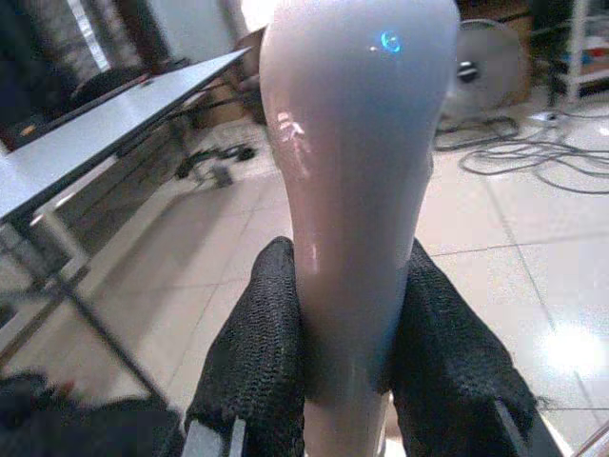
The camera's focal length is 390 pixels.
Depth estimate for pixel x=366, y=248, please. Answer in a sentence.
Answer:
In camera coordinates, pixel x=366, y=248 has a depth of 2.4 in.
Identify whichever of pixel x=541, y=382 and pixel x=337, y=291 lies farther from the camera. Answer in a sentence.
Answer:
Ranking pixel x=541, y=382 and pixel x=337, y=291 by depth, the farther comes out as pixel x=541, y=382.
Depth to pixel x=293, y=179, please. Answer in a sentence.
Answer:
The camera depth at pixel x=293, y=179 is 2.4 in.
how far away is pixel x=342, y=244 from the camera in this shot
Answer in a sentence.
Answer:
From where the picture was taken, pixel x=342, y=244 is about 2.4 in away.
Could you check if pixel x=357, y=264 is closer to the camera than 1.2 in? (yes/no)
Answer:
no
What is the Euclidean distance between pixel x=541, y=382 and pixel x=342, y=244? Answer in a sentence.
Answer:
A string stretched from pixel x=541, y=382 to pixel x=342, y=244 would measure 37.1 in.
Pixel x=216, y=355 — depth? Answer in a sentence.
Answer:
The camera depth at pixel x=216, y=355 is 2.6 in.
